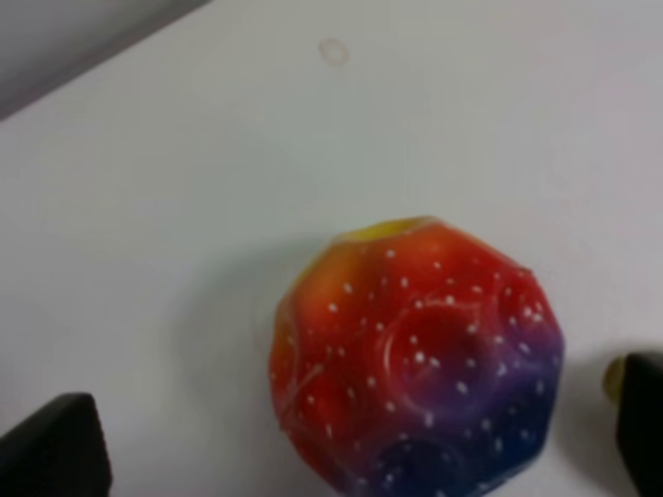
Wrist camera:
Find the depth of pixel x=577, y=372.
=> approximately 17.8 centimetres
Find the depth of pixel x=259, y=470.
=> approximately 17.5 centimetres
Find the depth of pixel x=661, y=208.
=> approximately 19.1 centimetres
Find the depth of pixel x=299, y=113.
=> approximately 20.3 centimetres
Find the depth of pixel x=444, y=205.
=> approximately 19.3 centimetres
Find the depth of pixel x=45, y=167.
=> approximately 20.0 centimetres
